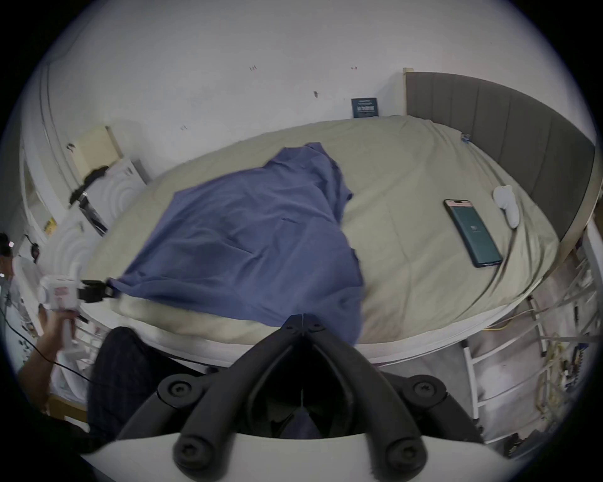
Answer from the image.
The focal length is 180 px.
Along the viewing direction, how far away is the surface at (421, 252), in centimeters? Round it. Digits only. 24
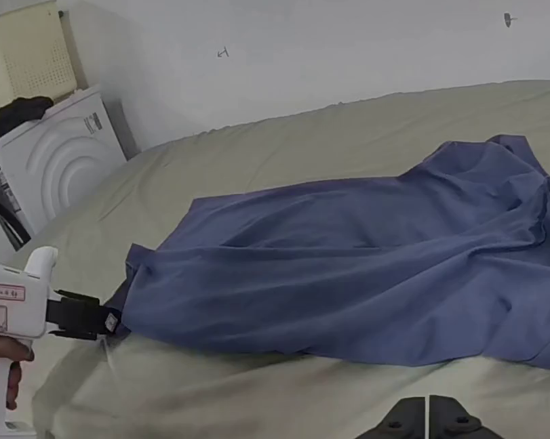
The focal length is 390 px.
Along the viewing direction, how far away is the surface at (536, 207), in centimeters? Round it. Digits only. 33
